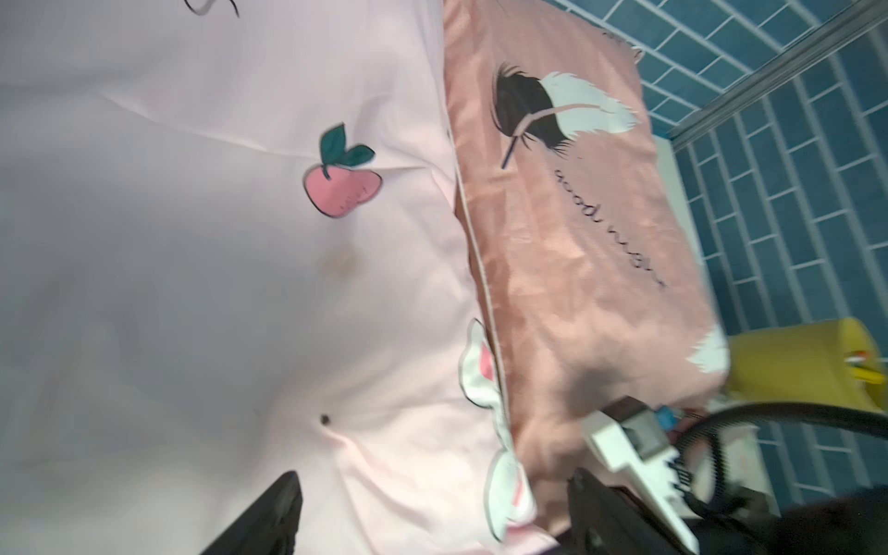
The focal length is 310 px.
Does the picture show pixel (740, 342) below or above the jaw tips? Above.
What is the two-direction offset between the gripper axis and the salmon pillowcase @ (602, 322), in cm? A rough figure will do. Right: 15cm / down: 7cm.
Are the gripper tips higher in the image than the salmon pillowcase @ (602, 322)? No.
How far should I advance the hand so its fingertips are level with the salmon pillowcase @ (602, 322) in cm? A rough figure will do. Roughly 18cm.
